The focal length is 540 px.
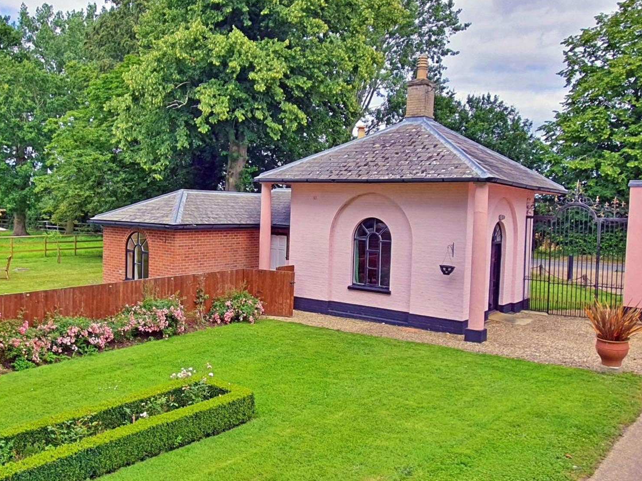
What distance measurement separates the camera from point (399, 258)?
14.0 meters

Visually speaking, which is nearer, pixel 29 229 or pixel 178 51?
pixel 178 51

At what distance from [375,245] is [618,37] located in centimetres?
2245

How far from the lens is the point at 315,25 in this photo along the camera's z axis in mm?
22183

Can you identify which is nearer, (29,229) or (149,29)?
(149,29)

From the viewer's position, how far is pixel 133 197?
2607cm

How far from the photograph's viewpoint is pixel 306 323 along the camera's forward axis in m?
14.0

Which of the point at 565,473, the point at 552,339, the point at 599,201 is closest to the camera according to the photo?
the point at 565,473

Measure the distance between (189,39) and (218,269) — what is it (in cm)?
951

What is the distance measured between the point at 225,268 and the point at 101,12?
3262 cm

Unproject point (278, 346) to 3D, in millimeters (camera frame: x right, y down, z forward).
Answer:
(-902, 2257, 11392)

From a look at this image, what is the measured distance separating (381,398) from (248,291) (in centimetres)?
726

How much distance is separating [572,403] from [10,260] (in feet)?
78.5

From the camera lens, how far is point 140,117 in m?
23.0

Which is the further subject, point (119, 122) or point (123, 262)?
point (119, 122)

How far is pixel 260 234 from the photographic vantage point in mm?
16117

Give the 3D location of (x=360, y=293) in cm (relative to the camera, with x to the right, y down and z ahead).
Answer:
(106, 146, 1473)

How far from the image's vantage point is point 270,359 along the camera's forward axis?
33.9 feet

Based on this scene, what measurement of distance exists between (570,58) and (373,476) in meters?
31.2

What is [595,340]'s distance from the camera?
1281 centimetres

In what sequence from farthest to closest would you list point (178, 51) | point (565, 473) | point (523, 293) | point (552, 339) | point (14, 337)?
point (178, 51) > point (523, 293) > point (552, 339) > point (14, 337) > point (565, 473)

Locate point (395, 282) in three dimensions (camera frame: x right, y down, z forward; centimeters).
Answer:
(195, 110, 1414)

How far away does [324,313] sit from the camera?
1526 centimetres
